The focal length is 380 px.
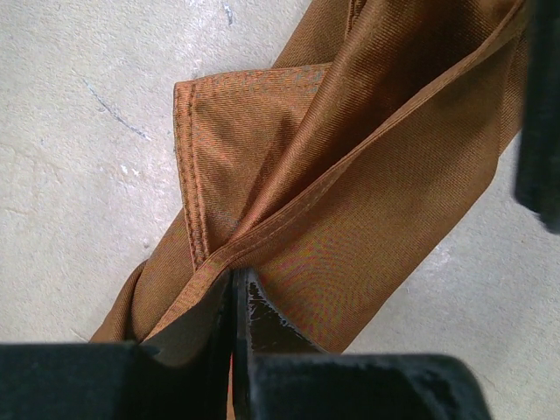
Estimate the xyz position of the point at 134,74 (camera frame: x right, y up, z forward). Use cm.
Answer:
(-5.6, 5.2, 14.2)

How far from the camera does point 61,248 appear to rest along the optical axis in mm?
164

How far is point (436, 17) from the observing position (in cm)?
11.3

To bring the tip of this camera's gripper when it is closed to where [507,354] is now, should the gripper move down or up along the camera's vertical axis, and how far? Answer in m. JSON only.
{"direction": "down", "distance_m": 0.031}

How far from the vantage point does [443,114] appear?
0.12 m

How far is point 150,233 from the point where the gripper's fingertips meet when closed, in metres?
0.04

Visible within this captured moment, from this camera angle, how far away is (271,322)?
0.09 meters

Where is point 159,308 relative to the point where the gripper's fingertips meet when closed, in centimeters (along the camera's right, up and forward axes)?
(-3.3, -1.4, 0.3)

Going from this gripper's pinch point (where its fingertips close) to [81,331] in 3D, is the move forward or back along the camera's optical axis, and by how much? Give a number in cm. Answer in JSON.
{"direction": "forward", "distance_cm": 2.6}

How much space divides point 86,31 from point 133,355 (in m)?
0.15

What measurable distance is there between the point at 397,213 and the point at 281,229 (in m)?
0.04

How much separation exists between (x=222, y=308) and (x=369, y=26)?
0.296 feet

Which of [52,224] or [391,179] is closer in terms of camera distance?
[391,179]

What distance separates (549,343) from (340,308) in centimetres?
8.3

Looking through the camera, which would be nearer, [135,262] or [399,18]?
[399,18]

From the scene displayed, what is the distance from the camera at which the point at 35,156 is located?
0.15 m

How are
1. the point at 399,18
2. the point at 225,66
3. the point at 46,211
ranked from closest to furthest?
the point at 399,18 → the point at 225,66 → the point at 46,211

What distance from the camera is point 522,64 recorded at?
0.386 ft

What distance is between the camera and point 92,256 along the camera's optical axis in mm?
163

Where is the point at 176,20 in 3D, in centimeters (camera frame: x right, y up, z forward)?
(-3.8, 6.9, 13.6)

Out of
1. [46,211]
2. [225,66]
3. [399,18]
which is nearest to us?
[399,18]

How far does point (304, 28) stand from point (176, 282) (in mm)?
105

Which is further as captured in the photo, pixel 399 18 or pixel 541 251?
pixel 541 251

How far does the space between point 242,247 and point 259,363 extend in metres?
0.10

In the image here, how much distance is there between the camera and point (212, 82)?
12.8 centimetres

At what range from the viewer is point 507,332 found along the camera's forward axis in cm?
15.0

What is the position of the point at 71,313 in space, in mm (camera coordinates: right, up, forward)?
(-99, -49, 171)
